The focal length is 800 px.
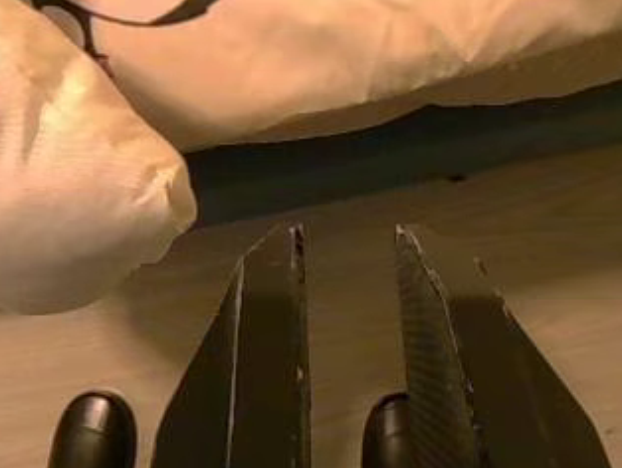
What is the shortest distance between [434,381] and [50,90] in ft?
0.45

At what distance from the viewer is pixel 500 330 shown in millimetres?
85

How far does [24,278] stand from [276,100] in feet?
0.42

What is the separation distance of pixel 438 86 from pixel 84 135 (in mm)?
176

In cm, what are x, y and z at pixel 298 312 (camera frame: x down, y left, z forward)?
(0.8, 0.1, 8.8)

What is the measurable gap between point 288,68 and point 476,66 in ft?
0.24

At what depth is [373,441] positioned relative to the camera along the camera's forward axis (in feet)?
2.18

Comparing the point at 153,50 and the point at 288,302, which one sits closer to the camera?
the point at 288,302

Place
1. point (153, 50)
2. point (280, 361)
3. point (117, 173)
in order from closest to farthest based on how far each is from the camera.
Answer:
point (280, 361) < point (117, 173) < point (153, 50)

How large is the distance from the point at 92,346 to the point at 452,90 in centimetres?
50.6

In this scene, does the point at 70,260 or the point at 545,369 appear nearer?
the point at 545,369

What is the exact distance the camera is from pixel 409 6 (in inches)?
11.60

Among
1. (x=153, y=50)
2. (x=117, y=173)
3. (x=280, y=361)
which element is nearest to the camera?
(x=280, y=361)

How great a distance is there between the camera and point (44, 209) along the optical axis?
7.73 inches

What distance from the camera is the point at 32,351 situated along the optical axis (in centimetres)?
75.0

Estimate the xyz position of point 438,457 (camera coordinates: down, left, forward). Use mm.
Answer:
(23, -13, 86)

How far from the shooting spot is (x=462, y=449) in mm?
78

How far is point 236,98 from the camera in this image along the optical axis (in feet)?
1.01

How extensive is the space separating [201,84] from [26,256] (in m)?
0.12

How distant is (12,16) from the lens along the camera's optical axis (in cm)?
19.3

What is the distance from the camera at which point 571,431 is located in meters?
0.08

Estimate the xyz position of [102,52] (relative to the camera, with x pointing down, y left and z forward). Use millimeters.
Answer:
(-69, 79, 303)

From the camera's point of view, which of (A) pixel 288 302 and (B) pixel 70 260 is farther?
(B) pixel 70 260
